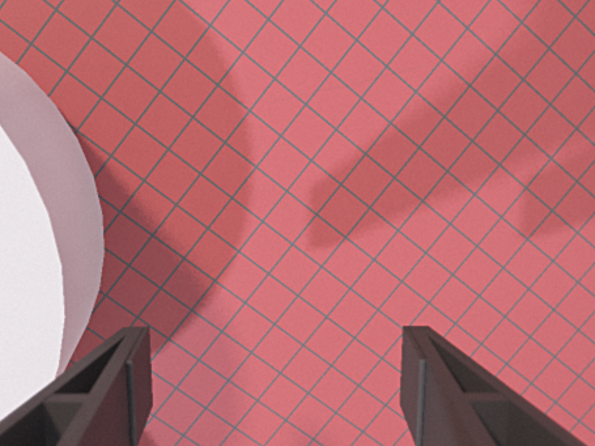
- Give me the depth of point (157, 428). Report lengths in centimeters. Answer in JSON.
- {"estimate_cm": 18.0}
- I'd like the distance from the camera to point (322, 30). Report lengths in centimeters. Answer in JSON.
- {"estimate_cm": 16.4}
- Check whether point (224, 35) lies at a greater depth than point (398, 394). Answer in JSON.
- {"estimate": false}
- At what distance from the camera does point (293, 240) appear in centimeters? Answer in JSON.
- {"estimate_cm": 17.4}
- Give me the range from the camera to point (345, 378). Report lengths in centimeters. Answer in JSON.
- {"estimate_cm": 18.4}
